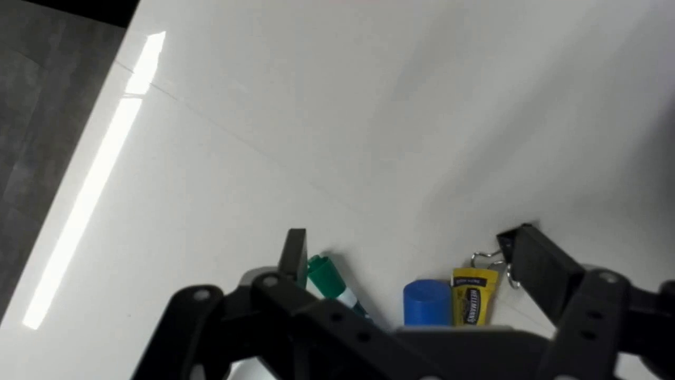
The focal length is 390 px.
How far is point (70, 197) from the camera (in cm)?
25.9
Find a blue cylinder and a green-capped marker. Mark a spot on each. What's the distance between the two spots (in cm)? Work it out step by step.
Blue cylinder: at (428, 303), depth ≈ 22.5 cm
Green-capped marker: at (327, 276), depth ≈ 24.1 cm
Offset across the image ≈ 6.1 cm
Depth offset = 24.1 − 22.5 = 1.6 cm
Distance = √(offset across the image² + depth offset²) = √(6.1² + 1.6²) = 6.3 cm
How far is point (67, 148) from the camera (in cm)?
114.8
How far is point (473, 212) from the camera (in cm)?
23.6
